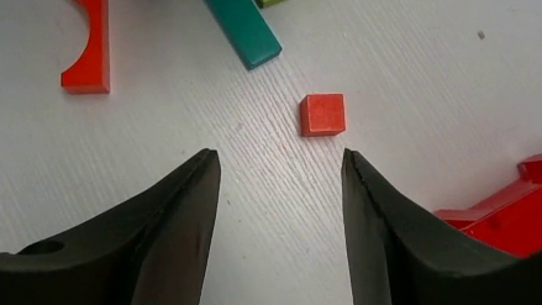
**Question:** Is the small red cube at (320, 108)'s width bigger than 7cm?
**Answer:** no

**Question:** Let me know the depth of the small red cube at (320, 108). Report lengths in cm. Number only.
**Answer:** 31.8

